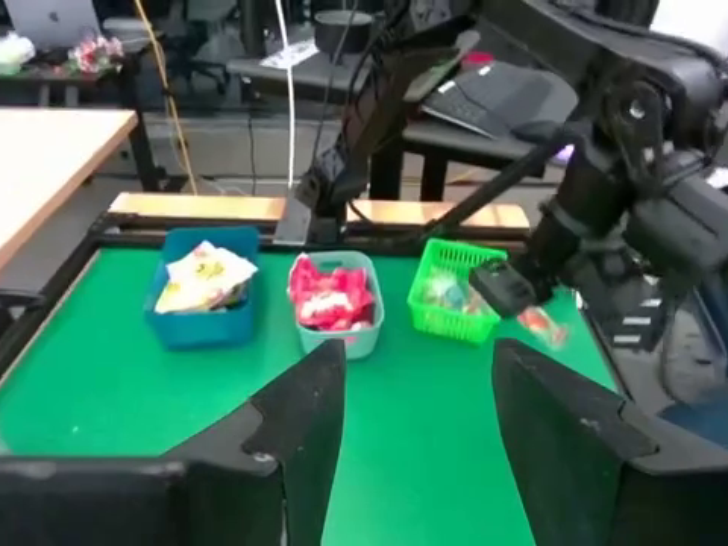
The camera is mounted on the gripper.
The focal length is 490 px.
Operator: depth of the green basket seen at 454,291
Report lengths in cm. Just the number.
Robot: 64.6
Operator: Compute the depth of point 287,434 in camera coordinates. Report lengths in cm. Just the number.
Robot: 6.4
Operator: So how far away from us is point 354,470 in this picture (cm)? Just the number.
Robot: 48.1
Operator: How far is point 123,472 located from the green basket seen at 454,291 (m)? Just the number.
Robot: 0.625
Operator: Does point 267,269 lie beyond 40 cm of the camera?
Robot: Yes.
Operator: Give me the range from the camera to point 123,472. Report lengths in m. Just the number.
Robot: 0.036
